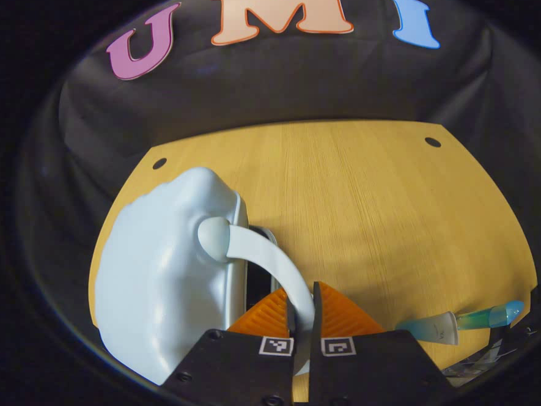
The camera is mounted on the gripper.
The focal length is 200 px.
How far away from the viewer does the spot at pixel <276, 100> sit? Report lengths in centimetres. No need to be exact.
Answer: 49 centimetres
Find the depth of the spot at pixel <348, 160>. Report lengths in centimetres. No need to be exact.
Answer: 41 centimetres
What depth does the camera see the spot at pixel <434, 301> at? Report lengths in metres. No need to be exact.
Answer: 0.19 metres
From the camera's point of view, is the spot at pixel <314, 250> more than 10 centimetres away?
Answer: Yes
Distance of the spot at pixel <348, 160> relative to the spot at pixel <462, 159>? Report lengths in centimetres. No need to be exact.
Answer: 38 centimetres
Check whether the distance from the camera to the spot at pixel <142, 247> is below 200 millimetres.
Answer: Yes
